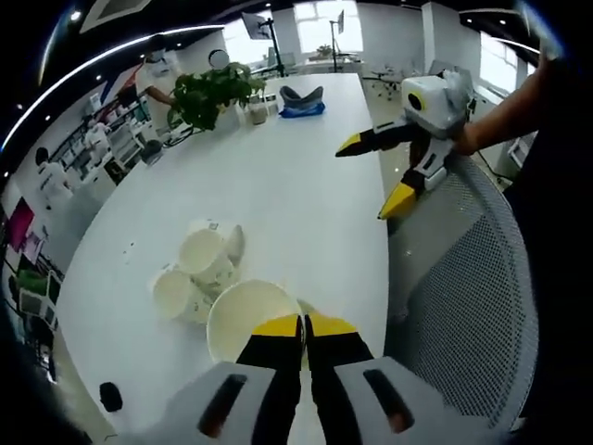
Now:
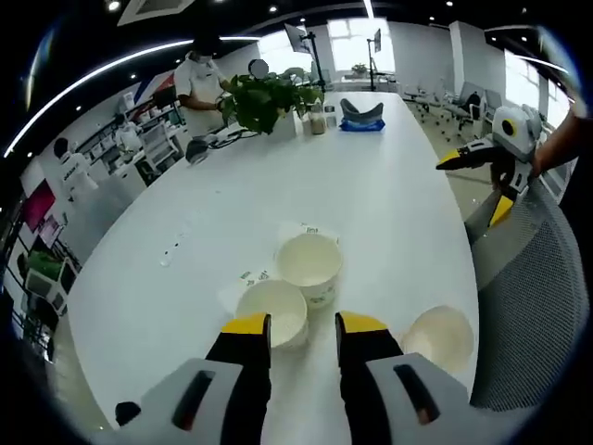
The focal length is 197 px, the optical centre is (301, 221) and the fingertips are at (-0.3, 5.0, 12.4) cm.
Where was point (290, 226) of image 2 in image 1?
[198, 221]
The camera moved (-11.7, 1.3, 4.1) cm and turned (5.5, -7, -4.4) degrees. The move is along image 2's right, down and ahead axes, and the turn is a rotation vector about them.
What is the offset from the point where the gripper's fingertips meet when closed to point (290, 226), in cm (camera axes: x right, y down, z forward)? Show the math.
Match in image 1: (198, 221)
Lens distortion: too large to triangulate
Estimated depth ≈ 27.8 cm
Right of the camera = (x - centre x) · depth / focal length = (290 - 301) · 27.8 / 197 = -1.6 cm
Down from the camera = (y - centre y) · depth / focal length = (226 - 221) · 27.8 / 197 = 0.7 cm
Offset = (right, down, depth) - fingertips = (-1.6, 0.7, 27.8) - (-0.3, 5.0, 12.4) = (-1.3, -4.3, 15.4) cm
Between the fingers? no
